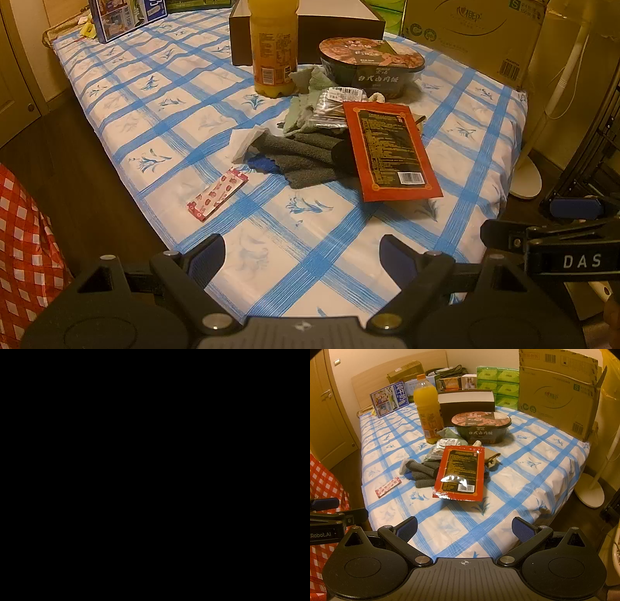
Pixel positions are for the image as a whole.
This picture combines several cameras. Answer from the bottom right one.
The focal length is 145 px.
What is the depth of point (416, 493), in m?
0.378
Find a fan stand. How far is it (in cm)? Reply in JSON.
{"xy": [589, 492], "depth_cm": 78.8}
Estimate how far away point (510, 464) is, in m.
0.425
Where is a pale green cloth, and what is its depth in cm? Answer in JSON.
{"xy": [448, 433], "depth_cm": 48.8}
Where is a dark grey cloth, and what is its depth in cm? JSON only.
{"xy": [427, 471], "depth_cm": 39.2}
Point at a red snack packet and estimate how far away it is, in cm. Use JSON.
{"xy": [459, 473], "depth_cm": 34.2}
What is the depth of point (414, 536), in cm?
29.7
